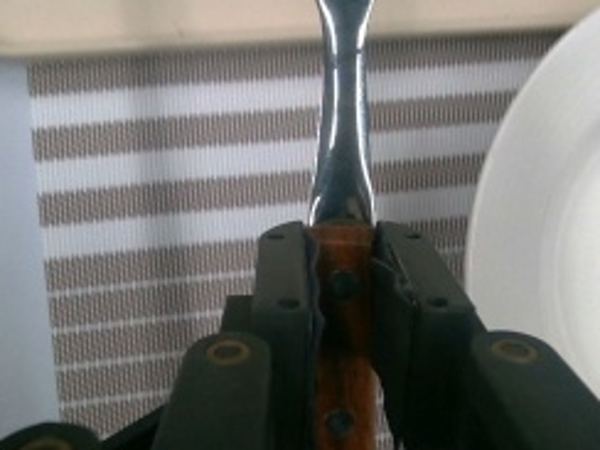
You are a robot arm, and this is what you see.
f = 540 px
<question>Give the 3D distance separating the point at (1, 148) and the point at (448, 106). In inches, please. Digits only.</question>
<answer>6.3</answer>
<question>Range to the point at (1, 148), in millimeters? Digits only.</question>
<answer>182</answer>
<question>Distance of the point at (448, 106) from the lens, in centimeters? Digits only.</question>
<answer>20.2</answer>
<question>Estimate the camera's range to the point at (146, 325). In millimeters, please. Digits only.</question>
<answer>186</answer>
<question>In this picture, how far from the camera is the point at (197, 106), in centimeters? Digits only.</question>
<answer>19.0</answer>
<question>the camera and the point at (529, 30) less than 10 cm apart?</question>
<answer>no</answer>
